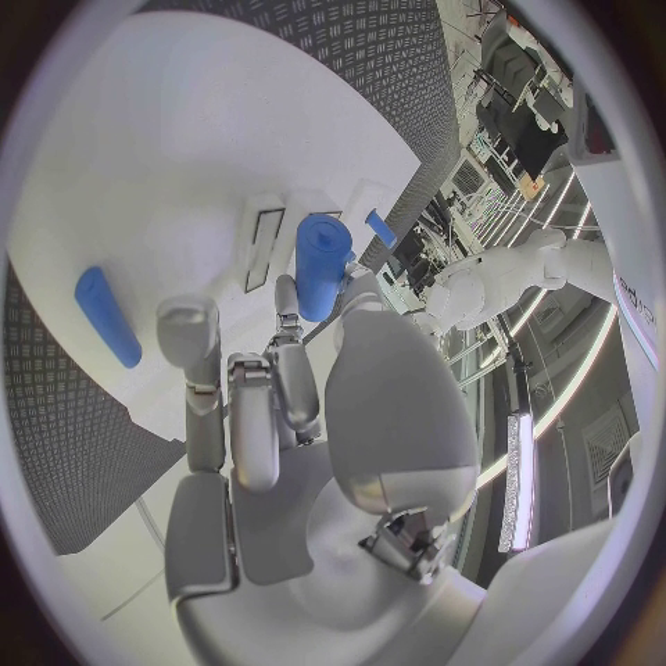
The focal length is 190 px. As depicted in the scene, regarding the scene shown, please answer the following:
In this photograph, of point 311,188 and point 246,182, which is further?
point 311,188

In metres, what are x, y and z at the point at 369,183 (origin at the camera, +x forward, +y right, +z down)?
(0.167, 0.044, -0.123)

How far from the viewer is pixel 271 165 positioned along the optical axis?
8.1 cm

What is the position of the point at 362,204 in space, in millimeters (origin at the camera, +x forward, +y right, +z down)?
(188, 39, -114)

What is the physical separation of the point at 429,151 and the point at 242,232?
306mm

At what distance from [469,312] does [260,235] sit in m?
0.346

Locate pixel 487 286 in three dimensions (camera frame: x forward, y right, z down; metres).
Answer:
(0.270, 0.301, -0.068)

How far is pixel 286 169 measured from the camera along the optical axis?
3.57 inches

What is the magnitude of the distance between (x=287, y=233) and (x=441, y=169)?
462 millimetres

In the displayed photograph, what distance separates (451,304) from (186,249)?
364 millimetres

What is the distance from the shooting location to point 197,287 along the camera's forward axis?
0.097m

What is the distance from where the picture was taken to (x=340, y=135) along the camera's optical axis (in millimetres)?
97

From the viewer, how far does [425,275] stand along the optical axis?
165.9cm

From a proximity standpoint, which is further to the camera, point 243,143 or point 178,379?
point 178,379

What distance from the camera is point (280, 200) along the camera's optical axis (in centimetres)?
10.4

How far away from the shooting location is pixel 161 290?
0.249 ft

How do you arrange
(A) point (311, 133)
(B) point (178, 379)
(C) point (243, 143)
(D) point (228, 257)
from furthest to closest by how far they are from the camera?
(B) point (178, 379) → (D) point (228, 257) → (A) point (311, 133) → (C) point (243, 143)

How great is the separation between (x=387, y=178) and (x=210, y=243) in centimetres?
19.9

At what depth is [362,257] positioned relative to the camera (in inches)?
14.63

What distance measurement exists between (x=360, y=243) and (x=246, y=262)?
212 millimetres

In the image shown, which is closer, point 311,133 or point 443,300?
point 311,133

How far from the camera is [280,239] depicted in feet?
0.372

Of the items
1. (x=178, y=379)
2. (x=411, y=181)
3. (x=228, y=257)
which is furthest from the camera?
(x=411, y=181)
